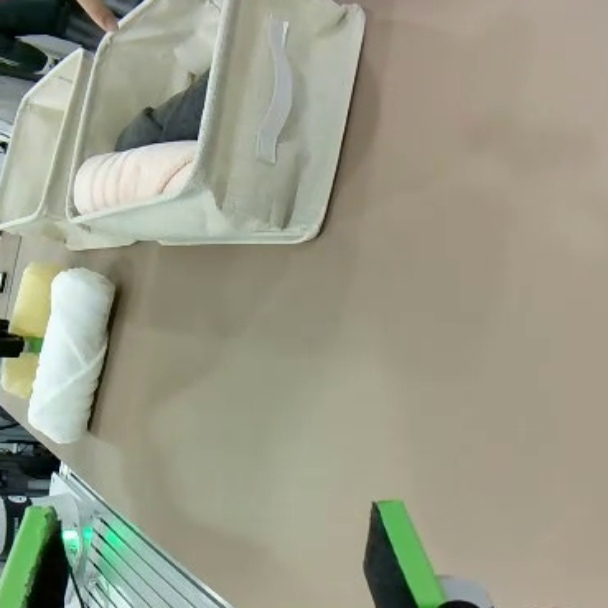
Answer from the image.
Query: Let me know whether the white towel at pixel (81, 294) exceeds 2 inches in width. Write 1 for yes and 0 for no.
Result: 1
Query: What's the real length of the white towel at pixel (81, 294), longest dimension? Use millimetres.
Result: Looks like 218 millimetres.
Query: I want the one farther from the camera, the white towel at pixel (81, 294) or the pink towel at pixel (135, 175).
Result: the white towel
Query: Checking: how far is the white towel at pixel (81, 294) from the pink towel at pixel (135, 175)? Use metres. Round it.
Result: It's about 0.23 metres.
